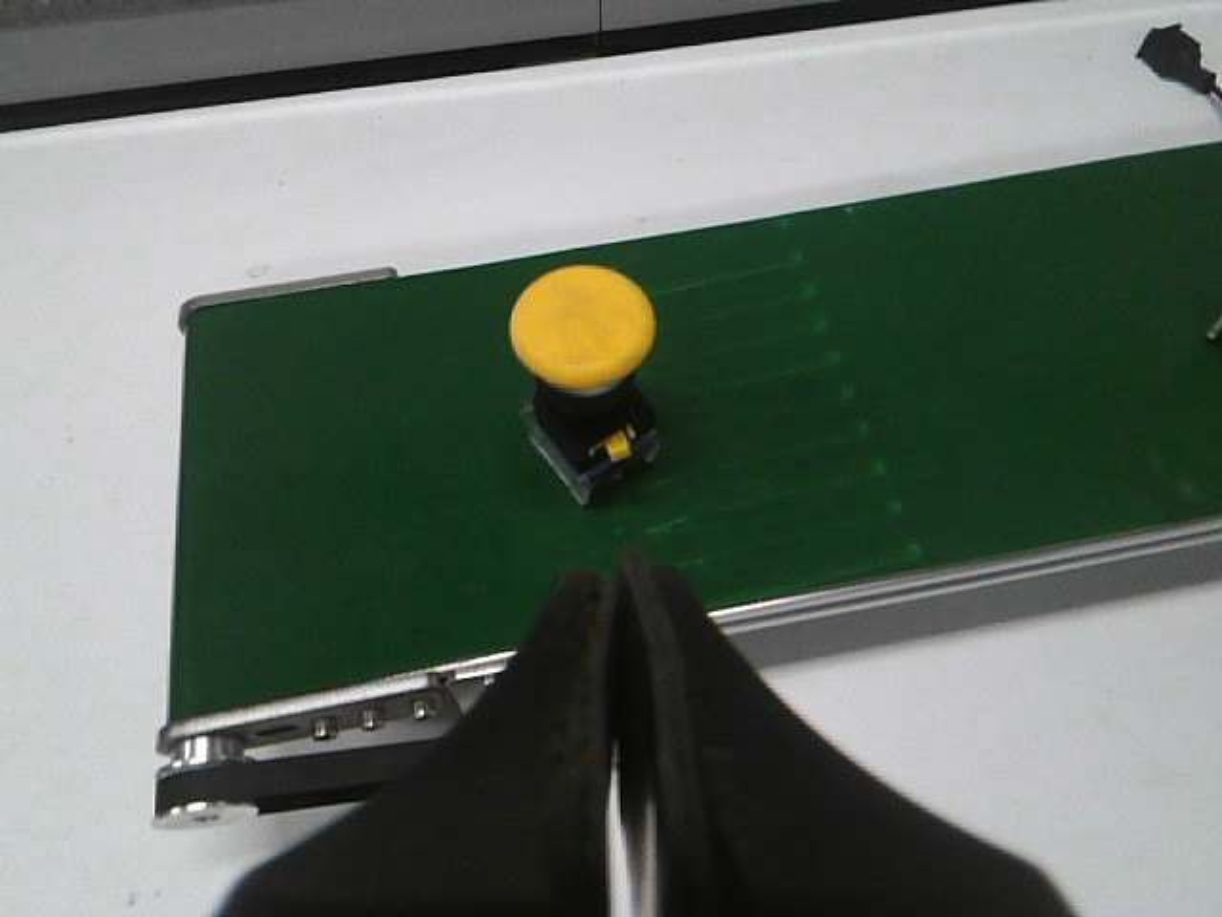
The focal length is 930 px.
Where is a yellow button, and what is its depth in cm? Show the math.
Position in the image: (583, 323)
Edges: (510, 327), (655, 327)
Size in the image = 655 - 510 = 145 px
Actual size: about 3.8 cm
Distance from the camera = focal length * actual size / size in the image = 930 * 3.8 / 145 = 24.4 cm
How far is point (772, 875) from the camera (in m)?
0.059
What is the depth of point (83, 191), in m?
0.463
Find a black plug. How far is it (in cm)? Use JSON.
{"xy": [1169, 48], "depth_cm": 47.6}
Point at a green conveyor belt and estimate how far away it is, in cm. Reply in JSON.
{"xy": [951, 373], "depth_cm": 32.1}
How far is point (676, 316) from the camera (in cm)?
33.5
